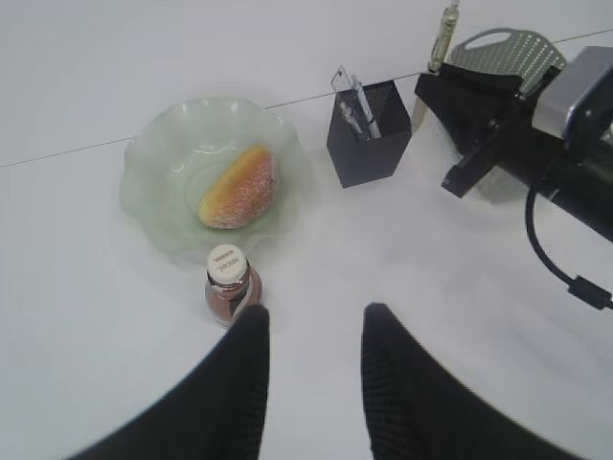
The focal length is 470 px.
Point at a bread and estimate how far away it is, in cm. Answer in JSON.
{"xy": [241, 194], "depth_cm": 53.3}
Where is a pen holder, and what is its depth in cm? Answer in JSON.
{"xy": [360, 162], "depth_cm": 55.6}
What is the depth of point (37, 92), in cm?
64.4
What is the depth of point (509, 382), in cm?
52.3
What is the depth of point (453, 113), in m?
0.409
